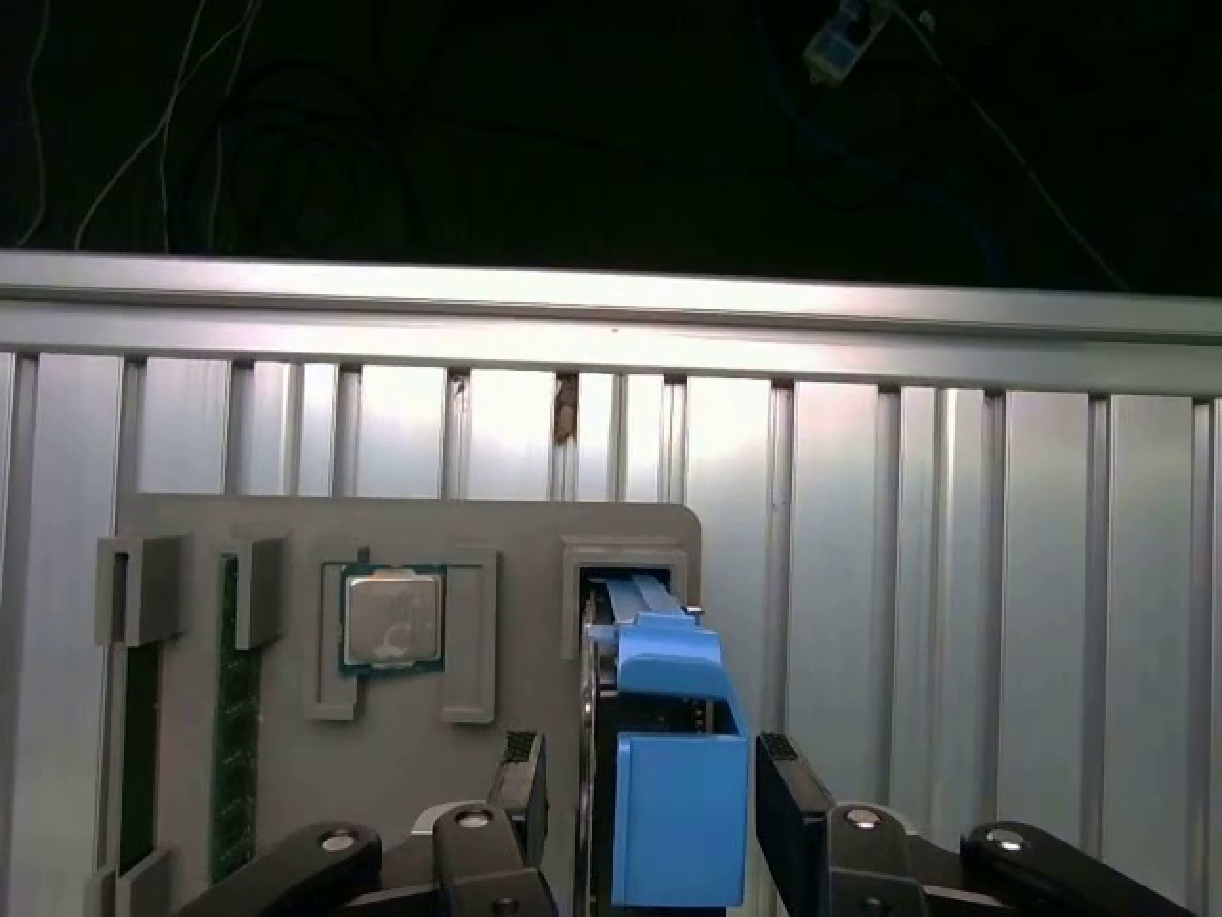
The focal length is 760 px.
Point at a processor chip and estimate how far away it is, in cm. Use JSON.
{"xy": [392, 602], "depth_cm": 25.7}
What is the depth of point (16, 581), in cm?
27.3
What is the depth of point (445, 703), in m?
0.259
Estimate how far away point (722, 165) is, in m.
1.123
